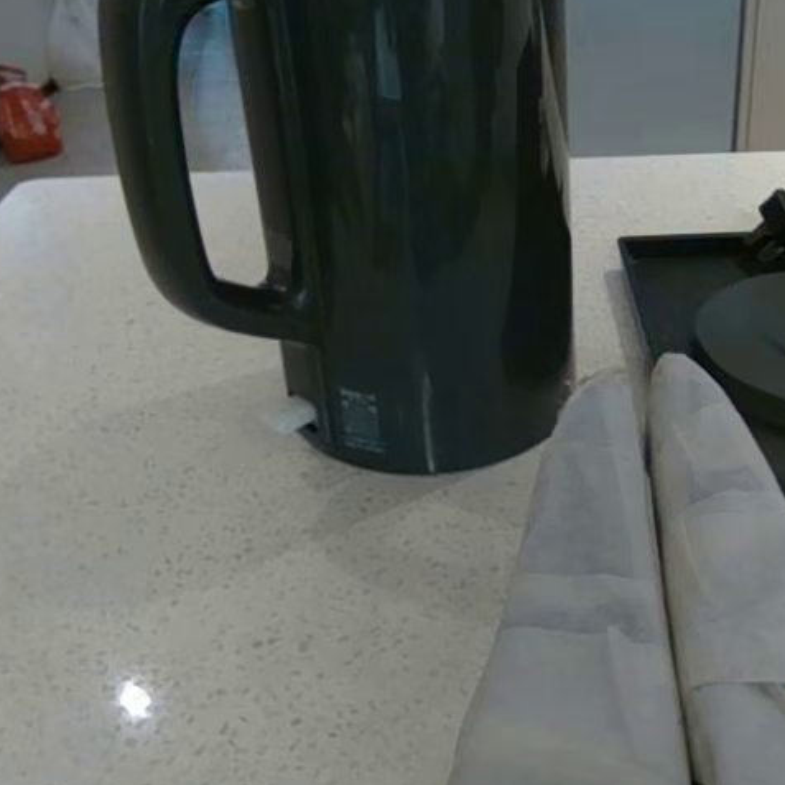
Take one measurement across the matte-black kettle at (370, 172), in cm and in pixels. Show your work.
Physical span: about 17.4 cm
Edges: (121, 179), (568, 168)
Apparent span = sqrt((568 - 121)^2 + (179 - 168)^2) = 447 px
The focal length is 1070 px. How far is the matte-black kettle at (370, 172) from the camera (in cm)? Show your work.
Depth = focal length * physical span / apparent span = 1070 * 17.4 / 447 = 41.7 cm
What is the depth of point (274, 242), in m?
0.43
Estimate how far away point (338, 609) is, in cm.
41.2
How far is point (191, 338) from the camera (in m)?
0.58
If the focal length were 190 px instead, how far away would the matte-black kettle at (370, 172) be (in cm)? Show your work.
Depth = focal length * physical span / apparent span = 190 * 17.4 / 447 = 7.4 cm
